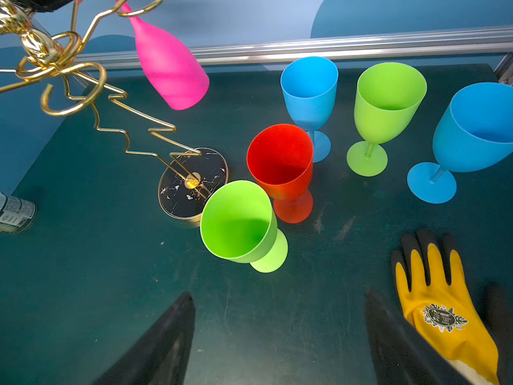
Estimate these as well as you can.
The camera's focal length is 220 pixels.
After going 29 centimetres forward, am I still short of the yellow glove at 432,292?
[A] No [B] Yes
A
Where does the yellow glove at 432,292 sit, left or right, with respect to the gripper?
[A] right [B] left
A
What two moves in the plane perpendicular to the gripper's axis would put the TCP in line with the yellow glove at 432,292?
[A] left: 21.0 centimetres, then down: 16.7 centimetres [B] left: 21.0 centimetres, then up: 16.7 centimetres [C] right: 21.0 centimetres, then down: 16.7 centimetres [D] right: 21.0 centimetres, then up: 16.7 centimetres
C
